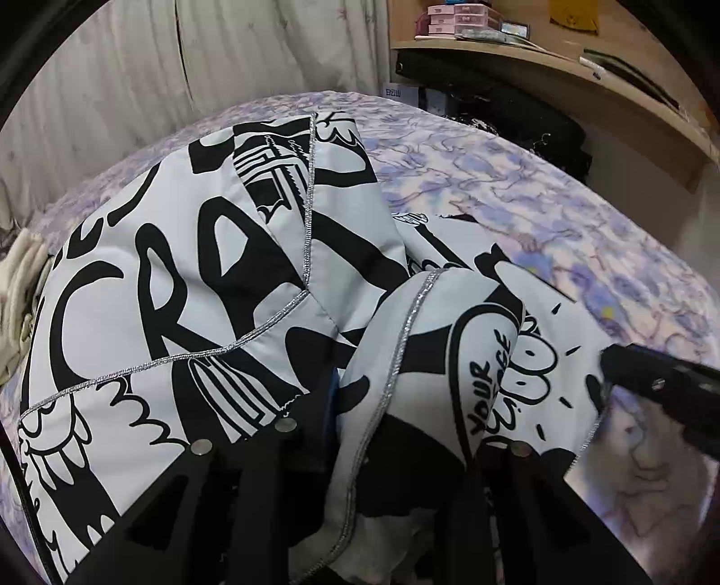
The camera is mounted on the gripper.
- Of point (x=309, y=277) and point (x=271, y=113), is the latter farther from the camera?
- Yes
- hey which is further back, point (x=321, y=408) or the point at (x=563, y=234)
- The point at (x=563, y=234)
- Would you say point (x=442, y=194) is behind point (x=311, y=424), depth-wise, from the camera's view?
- Yes
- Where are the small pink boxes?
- On the wooden shelf
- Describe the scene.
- A white fabric item with bold black cartoon-style graphics and lettering lies crumpled on a bed-like surface covered in a pale purple, blue and cream patterned cloth. Dark gripper parts reach in from the bottom and right edges. Behind it are a light curtain and a wooden shelf holding small pink boxes and other items.
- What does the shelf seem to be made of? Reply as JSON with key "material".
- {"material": "wood"}
